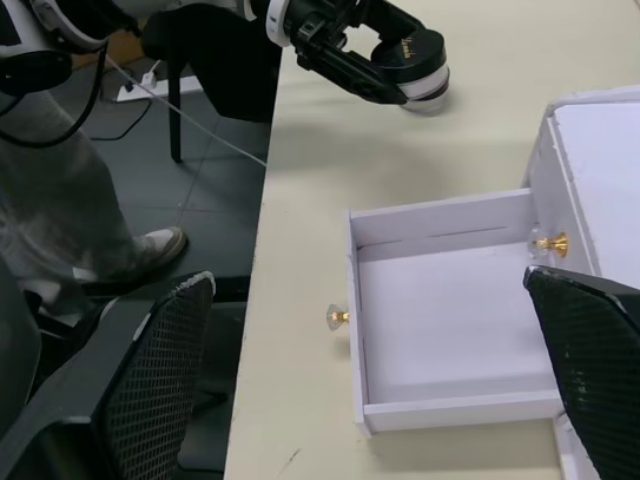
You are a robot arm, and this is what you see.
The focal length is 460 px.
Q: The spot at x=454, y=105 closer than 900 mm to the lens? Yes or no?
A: yes
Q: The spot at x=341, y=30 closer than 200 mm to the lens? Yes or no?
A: no
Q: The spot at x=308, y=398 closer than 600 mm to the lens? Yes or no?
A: yes
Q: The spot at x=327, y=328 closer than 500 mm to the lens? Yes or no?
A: yes
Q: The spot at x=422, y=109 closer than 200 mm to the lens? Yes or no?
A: no
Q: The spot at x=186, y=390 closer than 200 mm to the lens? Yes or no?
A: yes
